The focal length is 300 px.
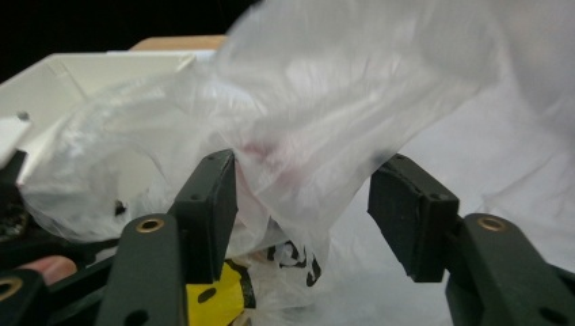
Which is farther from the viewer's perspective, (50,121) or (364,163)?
(50,121)

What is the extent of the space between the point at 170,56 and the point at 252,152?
10.87 inches

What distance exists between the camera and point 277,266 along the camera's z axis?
0.692 feet

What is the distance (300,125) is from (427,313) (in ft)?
0.52

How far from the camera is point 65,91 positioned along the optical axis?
18.14 inches

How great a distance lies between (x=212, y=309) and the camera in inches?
7.52

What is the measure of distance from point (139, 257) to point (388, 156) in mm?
79

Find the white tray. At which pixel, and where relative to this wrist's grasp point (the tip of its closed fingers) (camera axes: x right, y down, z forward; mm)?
(87, 78), offset (-307, -133, 325)

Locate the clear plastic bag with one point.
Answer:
(339, 116)

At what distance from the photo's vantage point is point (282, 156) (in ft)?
0.38

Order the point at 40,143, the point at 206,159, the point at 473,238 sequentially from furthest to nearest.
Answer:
the point at 40,143
the point at 206,159
the point at 473,238

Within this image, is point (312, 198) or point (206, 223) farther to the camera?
point (312, 198)

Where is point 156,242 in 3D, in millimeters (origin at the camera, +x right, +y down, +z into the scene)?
(-28, 17, 63)

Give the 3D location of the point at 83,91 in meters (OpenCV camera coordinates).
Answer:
(-0.325, -0.113, 0.467)

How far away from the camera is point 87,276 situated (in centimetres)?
6.6

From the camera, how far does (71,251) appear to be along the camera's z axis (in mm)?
170

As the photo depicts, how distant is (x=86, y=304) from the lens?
62mm

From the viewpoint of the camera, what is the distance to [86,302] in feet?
0.20
